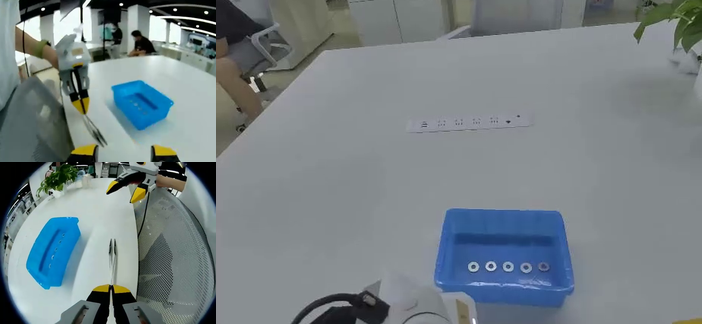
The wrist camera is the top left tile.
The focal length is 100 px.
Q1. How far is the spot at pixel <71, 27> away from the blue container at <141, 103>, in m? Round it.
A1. Taking depth into account, the spot at pixel <71, 27> and the blue container at <141, 103> are 4.3 metres apart.

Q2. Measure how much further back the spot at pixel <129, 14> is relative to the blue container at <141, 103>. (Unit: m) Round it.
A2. The distance from the camera to the spot at pixel <129, 14> exceeds that to the blue container at <141, 103> by 3.3 metres.

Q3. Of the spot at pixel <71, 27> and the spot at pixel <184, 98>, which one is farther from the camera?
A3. Out of the spot at pixel <184, 98> and the spot at pixel <71, 27>, the one further from the camera is the spot at pixel <71, 27>.

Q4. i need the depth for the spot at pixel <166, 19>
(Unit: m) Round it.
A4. The z-distance from the camera to the spot at pixel <166, 19> is 4.5 metres.

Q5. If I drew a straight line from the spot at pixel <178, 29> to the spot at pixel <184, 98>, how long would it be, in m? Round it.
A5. Measured in 3D, the distance from the spot at pixel <178, 29> to the spot at pixel <184, 98> is 7.0 metres.

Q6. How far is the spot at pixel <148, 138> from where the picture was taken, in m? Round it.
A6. The camera's distance to the spot at pixel <148, 138> comes out to 0.2 metres.

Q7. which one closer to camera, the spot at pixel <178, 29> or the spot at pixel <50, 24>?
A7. Between the spot at pixel <178, 29> and the spot at pixel <50, 24>, the one that comes first in depth is the spot at pixel <50, 24>.

